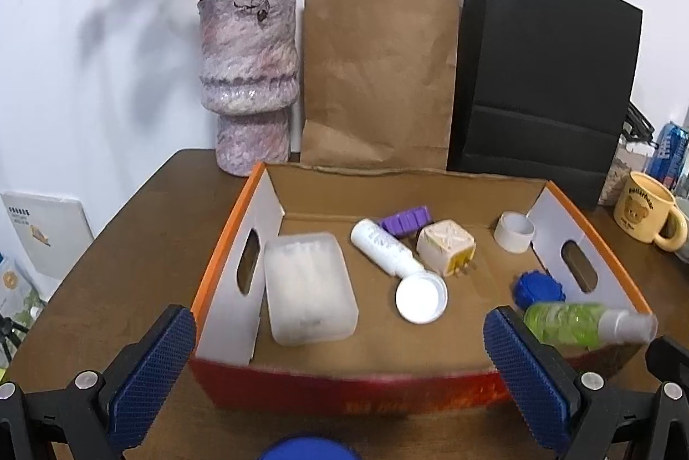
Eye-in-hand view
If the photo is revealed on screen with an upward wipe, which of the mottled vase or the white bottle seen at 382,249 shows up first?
the white bottle
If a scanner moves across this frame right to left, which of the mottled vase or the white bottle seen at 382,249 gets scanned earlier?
the white bottle
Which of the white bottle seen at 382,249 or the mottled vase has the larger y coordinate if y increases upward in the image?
the mottled vase
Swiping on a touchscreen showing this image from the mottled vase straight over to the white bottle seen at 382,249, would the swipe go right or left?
right
